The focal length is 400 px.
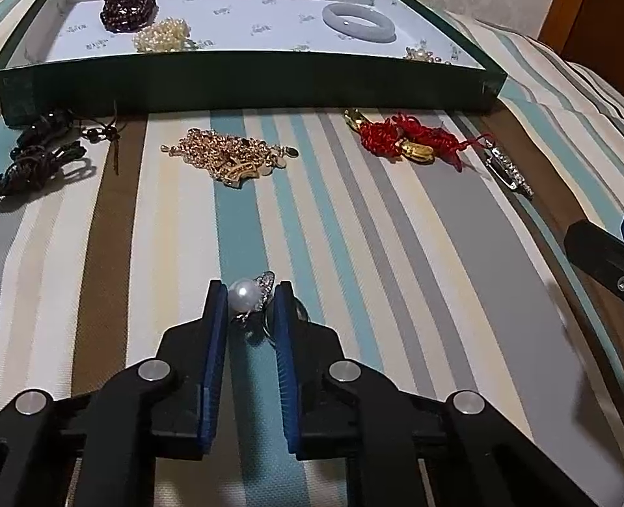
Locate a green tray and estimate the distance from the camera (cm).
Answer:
(252, 88), 19.6 cm

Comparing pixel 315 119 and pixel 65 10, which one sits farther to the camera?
pixel 65 10

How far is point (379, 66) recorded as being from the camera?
0.208 m

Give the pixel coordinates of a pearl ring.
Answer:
(248, 298)

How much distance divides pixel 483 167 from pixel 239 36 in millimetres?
196

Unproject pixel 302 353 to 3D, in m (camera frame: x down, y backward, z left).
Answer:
(0.023, -0.091, 0.002)

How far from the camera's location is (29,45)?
18.3 centimetres

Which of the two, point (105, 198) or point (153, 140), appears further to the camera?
point (153, 140)

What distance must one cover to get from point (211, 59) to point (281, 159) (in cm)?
6.0

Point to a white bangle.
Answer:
(359, 21)

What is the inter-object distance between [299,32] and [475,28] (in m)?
0.259

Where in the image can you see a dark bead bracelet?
[129,12]

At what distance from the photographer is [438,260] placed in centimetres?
16.9

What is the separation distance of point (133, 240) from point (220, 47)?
0.573 ft

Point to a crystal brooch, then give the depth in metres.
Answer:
(509,173), 0.217 metres

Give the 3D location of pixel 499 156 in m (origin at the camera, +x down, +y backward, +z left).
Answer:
(-0.055, -0.224, -0.118)

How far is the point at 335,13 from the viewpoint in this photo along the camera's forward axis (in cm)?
32.6

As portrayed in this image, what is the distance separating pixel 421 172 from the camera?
205 mm

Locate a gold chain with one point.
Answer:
[229,157]

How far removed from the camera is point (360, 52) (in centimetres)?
28.5

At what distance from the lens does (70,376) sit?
0.339ft

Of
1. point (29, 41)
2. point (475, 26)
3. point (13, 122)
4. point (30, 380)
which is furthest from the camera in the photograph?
point (475, 26)

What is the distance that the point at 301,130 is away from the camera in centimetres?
20.4
